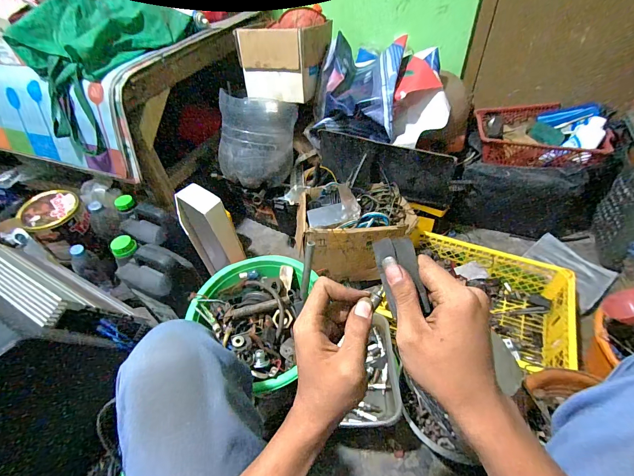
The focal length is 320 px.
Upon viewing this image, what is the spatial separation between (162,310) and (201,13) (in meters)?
0.805

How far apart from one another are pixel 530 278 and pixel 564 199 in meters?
0.297

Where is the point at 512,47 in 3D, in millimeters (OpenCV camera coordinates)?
(616, -597, 999)

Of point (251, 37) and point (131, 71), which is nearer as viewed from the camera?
point (131, 71)

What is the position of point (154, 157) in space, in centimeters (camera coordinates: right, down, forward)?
(-44.3, -21.9, 86.5)

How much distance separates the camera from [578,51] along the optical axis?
0.897m

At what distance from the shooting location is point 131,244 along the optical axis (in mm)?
747

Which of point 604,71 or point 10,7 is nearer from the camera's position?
point 10,7

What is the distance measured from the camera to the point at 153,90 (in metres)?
0.800

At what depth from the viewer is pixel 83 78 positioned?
71.3 centimetres

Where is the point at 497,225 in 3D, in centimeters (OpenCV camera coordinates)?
(60.7, -4.1, 106.6)

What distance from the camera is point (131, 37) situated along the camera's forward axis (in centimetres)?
75.7

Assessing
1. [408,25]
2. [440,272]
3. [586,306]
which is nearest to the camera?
[440,272]

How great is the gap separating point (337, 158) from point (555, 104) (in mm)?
688

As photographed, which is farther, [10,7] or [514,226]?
[514,226]

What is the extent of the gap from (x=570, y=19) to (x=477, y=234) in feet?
2.093

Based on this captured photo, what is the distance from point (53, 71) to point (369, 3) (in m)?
0.886

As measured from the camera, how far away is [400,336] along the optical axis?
255mm

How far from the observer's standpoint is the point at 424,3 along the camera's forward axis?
940mm

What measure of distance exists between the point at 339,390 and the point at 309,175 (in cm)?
88.1

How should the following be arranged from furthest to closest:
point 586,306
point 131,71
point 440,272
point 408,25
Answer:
point 408,25, point 586,306, point 131,71, point 440,272

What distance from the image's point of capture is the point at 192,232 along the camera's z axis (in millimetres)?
925

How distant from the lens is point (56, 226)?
856mm
